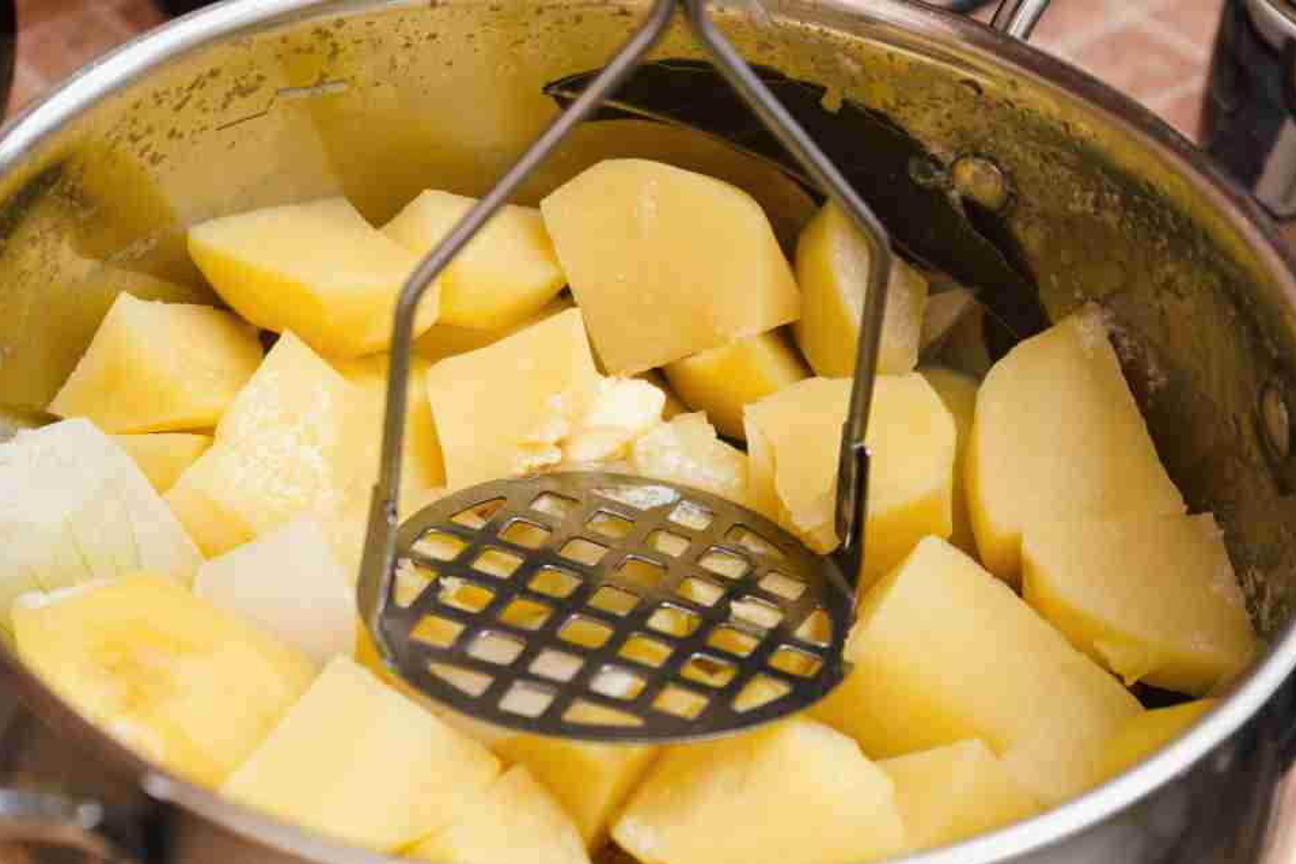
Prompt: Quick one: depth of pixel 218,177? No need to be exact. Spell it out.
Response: Five hundred forty-four millimetres

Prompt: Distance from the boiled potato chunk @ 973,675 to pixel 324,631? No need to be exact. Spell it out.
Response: One hundred twelve millimetres

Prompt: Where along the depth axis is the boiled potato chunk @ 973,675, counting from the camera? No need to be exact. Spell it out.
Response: Four hundred seventy-four millimetres

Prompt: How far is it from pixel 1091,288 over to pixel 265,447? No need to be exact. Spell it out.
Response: One hundred fifty-nine millimetres

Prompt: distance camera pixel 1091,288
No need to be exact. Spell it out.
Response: Five hundred thirty-one millimetres

